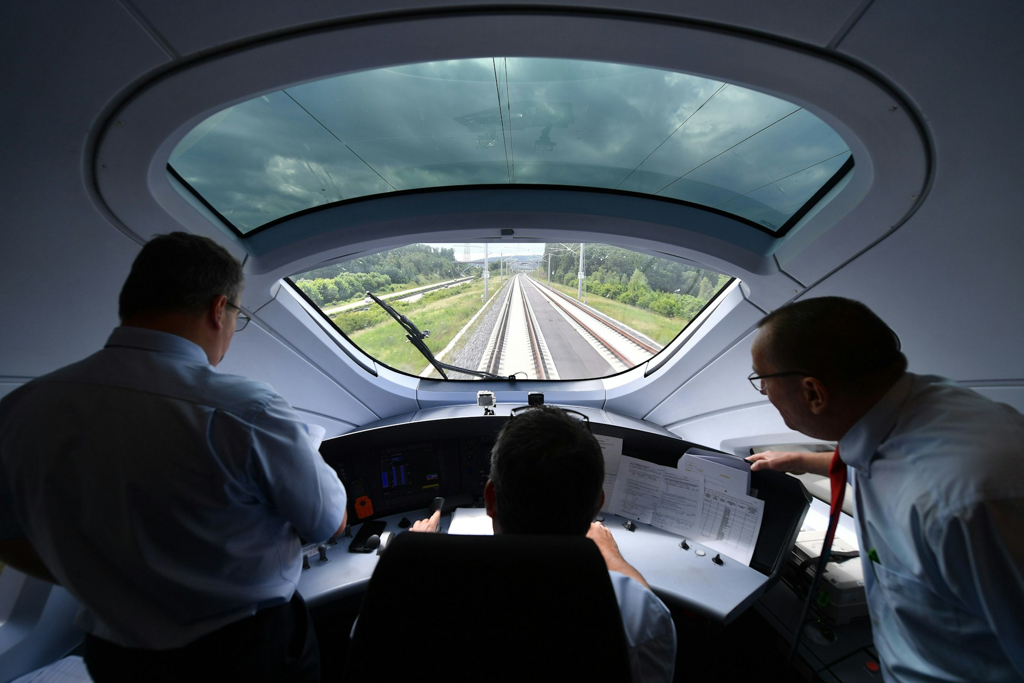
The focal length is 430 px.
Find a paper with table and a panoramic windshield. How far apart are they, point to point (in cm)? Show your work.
Paper with table: pixel (693, 500), depth ≈ 119.4 cm
Panoramic windshield: pixel (511, 139), depth ≈ 109.6 cm
Difference in the image plane ≈ 108.1 cm
Depth difference = 119.4 - 109.6 = 9.8 cm
Straight-line distance = sqrt(difference in the image plane^2 + depth difference^2) = sqrt(108.1^2 + 9.8^2) = 108.5 cm
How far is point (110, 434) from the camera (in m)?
0.656
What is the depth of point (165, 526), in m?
0.671
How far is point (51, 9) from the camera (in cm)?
68.1
